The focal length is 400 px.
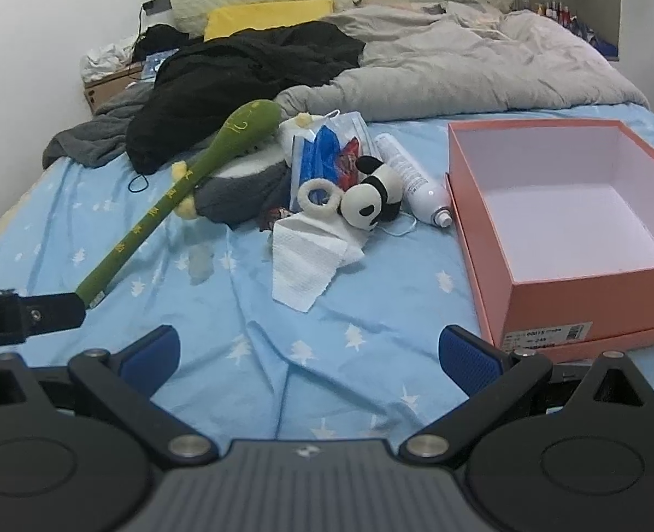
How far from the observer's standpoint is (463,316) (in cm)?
43.7

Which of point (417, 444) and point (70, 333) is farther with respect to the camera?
point (70, 333)

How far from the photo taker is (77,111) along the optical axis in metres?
1.638

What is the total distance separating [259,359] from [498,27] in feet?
4.549

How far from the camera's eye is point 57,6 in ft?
4.296

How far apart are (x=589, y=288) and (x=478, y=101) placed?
0.601m

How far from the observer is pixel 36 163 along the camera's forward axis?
1408 millimetres

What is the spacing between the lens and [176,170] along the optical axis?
647 millimetres

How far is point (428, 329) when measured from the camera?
43.0cm

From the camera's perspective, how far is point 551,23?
108.1cm

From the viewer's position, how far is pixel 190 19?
177.8cm

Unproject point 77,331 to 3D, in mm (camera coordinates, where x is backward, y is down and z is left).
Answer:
(-485, 98, 344)

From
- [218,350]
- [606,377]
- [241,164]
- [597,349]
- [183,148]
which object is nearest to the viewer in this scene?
[606,377]

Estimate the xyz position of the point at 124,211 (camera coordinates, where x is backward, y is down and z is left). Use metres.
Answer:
(-0.699, -0.098, 0.384)

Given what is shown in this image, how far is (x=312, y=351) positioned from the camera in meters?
0.425

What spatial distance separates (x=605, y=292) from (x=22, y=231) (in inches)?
40.07

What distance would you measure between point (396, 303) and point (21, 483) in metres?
0.444

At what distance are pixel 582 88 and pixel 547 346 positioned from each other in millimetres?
790

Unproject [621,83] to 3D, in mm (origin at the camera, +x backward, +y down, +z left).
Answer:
(-822, -481, -829)

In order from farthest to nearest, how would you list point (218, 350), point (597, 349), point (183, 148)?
point (183, 148) > point (218, 350) > point (597, 349)

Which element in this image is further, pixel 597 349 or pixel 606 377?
pixel 597 349

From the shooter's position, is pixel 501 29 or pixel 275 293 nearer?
pixel 275 293

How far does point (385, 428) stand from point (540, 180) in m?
0.469
